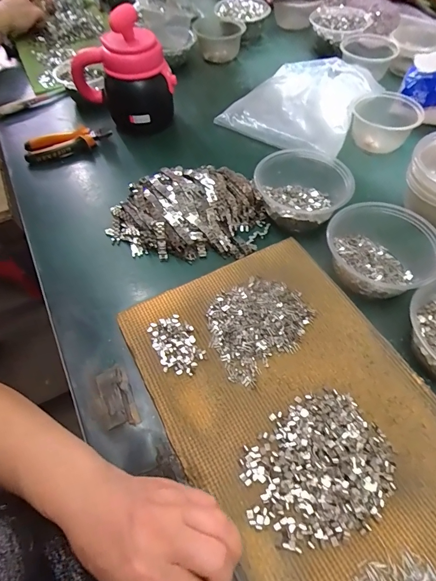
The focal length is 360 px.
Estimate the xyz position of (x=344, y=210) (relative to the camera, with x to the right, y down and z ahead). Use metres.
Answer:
(0.166, -0.105, 0.467)

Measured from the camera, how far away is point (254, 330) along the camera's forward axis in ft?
1.347

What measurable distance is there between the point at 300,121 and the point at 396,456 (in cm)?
54.5

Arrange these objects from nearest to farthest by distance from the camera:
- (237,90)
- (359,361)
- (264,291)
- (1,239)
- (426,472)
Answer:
(426,472)
(359,361)
(264,291)
(1,239)
(237,90)

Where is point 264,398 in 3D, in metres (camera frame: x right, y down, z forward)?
(0.049, 0.114, 0.377)

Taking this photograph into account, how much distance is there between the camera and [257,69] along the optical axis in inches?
31.01

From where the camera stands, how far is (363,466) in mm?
329

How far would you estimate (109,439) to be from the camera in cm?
35.9

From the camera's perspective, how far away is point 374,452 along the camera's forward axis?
0.341m

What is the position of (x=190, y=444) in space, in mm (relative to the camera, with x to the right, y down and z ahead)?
(-27, 152, 349)

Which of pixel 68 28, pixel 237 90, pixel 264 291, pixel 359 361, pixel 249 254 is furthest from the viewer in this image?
pixel 68 28

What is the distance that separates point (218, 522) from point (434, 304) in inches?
13.27

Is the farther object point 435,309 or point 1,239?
point 1,239

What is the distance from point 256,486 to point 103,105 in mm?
668

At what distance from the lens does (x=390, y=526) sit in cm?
31.1

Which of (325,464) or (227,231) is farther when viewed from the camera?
(227,231)

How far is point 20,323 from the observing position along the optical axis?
121.7 centimetres

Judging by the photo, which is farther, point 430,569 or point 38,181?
point 38,181

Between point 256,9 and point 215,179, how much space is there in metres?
0.584

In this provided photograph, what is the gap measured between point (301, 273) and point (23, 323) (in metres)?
1.093

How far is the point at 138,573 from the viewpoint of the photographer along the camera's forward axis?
0.232 metres

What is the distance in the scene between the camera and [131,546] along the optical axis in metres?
0.240

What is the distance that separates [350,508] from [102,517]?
0.208 meters
